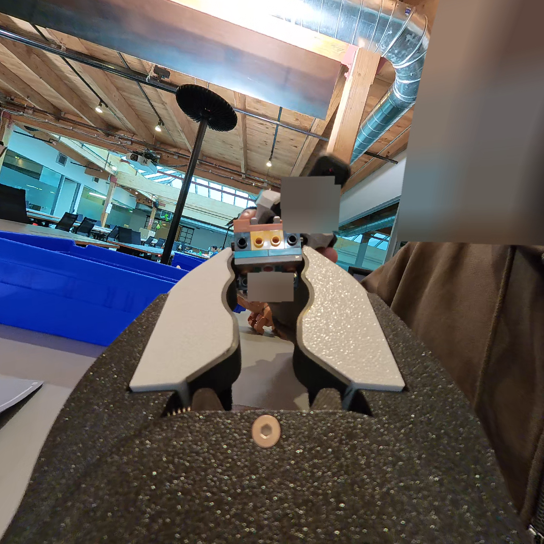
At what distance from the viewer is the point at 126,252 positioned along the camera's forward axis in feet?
12.724

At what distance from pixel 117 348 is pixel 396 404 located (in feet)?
0.256

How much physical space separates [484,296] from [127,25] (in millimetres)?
2935

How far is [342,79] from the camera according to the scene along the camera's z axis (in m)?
2.377

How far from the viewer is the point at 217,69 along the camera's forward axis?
76.98 inches

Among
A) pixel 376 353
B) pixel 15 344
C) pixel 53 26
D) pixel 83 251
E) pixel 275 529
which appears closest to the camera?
pixel 275 529

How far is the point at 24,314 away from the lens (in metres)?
0.287

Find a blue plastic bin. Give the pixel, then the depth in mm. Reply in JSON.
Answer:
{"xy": [60, 285], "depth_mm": 285}

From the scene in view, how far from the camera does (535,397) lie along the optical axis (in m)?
0.188

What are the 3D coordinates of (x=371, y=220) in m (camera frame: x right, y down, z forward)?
(2.022, -1.061, 4.919)

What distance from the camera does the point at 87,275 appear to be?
0.940ft

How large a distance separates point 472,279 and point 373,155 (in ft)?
12.651

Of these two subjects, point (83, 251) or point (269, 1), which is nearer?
point (83, 251)

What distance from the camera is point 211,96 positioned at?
55.48 inches

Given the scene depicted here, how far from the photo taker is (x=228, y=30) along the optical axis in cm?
192.7

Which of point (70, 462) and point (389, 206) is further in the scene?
point (389, 206)

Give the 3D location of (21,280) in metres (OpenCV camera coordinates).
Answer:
(-0.298, 0.010, 0.280)

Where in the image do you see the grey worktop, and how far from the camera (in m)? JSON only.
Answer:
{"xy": [29, 415], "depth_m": 0.178}

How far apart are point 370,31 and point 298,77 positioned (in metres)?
0.657
